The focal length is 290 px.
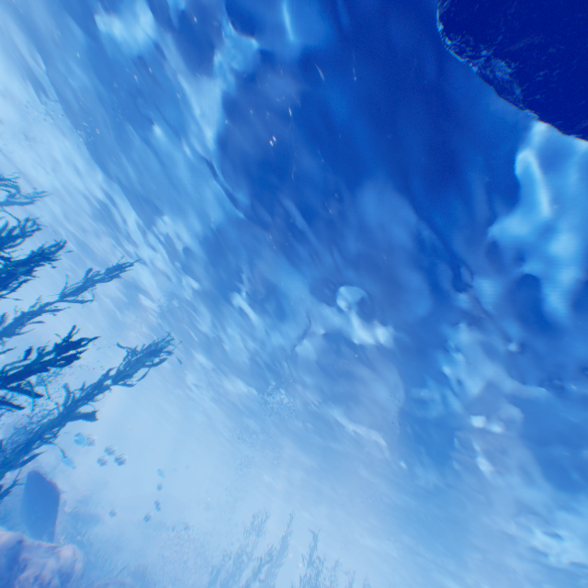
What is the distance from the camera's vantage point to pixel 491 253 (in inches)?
314

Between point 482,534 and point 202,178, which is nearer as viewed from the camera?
point 202,178

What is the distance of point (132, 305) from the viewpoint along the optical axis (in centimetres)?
2509

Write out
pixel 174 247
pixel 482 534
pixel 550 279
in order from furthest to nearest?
1. pixel 482 534
2. pixel 174 247
3. pixel 550 279

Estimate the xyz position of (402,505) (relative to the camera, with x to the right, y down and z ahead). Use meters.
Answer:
(7.70, 14.98, 20.80)

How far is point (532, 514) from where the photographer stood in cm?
1383

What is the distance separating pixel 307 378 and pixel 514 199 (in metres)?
13.1

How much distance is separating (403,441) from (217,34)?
61.8ft

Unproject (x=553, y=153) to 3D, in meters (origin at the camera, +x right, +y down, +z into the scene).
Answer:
(5.49, -2.96, 6.21)

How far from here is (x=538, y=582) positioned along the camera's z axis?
17.2m

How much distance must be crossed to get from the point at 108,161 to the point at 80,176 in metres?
3.88

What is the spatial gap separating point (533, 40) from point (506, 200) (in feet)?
11.0

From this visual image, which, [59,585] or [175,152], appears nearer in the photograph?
[59,585]

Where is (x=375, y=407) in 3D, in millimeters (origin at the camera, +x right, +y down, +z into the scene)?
(4228, 5901, 15289)

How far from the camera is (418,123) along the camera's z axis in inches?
280

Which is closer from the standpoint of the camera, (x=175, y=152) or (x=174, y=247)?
(x=175, y=152)

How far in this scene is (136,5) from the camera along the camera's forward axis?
903 cm

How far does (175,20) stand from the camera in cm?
869

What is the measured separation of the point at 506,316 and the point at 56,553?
1527 centimetres

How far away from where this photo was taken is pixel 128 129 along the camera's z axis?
41.0 feet

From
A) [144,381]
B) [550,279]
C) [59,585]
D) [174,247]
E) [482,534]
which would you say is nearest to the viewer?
[550,279]

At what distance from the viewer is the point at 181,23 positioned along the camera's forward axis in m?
8.65

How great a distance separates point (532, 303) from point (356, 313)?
562cm
